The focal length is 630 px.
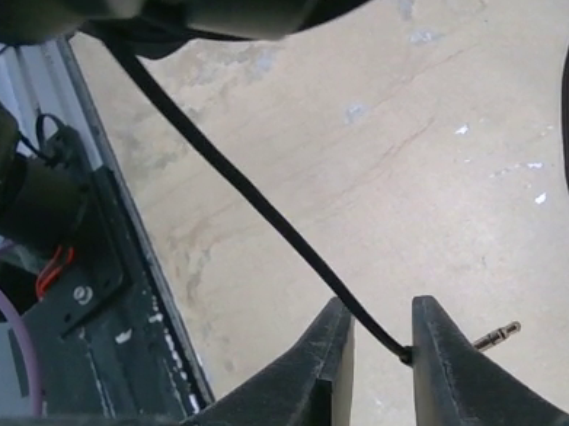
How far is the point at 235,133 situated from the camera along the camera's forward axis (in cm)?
49.6

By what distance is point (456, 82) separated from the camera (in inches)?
15.72

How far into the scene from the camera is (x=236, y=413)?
81mm

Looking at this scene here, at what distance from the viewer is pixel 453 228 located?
0.36 meters

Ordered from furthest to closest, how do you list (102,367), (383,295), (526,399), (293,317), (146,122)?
1. (146,122)
2. (102,367)
3. (293,317)
4. (383,295)
5. (526,399)

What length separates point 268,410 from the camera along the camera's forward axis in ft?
0.27

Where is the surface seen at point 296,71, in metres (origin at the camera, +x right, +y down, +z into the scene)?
(0.010, -0.106, 0.487)

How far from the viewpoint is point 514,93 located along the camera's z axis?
1.217 ft

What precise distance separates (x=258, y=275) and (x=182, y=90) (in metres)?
0.20

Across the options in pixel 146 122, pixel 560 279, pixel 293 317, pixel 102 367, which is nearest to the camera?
pixel 560 279

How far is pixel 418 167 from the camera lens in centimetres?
39.0

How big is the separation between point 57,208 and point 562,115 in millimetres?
374

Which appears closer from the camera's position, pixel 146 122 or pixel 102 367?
pixel 102 367

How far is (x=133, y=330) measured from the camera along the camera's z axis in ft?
1.52

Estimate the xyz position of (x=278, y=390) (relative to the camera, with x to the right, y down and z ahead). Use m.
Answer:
(-0.001, 0.025, 0.090)

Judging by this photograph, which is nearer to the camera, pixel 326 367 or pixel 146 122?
pixel 326 367

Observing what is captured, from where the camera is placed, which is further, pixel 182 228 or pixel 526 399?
pixel 182 228

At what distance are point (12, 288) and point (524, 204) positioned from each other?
408 mm

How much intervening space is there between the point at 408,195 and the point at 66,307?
0.910 feet

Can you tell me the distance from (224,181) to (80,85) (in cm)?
25.3

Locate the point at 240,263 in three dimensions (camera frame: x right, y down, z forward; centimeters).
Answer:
(-2.8, 3.5, 43.9)

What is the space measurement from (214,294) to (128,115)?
21.7cm

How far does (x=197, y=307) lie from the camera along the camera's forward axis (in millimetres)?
445
